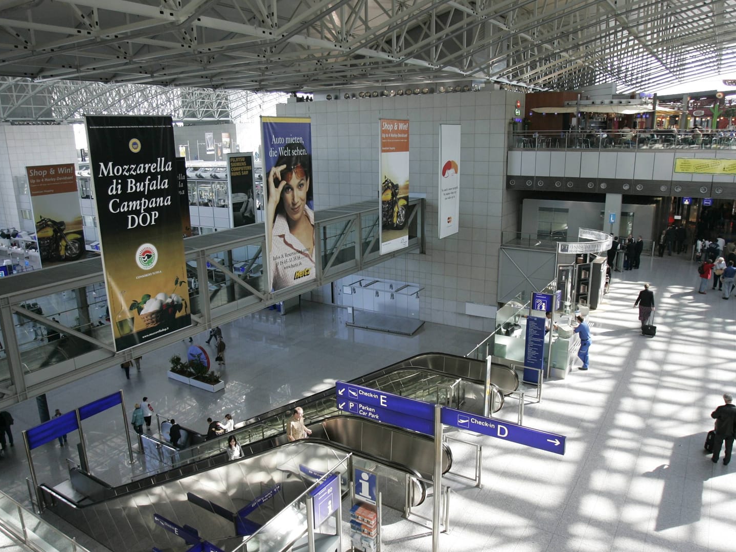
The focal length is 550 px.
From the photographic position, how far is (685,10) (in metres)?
19.5

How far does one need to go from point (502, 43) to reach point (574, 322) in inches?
553

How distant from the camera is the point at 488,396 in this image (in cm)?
1089

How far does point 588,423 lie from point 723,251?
47.8 ft

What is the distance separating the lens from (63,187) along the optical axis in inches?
679

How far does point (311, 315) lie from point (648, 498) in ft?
58.9

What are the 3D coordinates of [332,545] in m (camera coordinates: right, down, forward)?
(-0.48, 3.64, 7.44)

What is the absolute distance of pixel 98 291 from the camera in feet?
36.0

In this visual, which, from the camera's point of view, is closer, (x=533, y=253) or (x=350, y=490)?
(x=350, y=490)

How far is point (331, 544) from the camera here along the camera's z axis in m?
7.44

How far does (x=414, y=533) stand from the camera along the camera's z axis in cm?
806

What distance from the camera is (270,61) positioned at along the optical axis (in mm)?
17712

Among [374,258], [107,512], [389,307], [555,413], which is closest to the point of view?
[107,512]

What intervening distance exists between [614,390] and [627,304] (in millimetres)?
6002

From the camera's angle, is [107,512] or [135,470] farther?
[135,470]

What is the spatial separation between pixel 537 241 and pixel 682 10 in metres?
9.26

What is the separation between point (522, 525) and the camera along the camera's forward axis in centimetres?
795

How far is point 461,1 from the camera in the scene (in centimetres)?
1851

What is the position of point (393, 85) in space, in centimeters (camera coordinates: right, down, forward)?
(110, -823, 2381)

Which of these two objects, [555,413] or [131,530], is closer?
[131,530]

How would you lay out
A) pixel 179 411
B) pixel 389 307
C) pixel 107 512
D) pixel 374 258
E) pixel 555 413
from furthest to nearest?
pixel 389 307
pixel 374 258
pixel 179 411
pixel 555 413
pixel 107 512

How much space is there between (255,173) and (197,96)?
26732 mm

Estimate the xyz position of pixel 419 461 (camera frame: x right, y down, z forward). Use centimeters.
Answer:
(89, 322, 957)
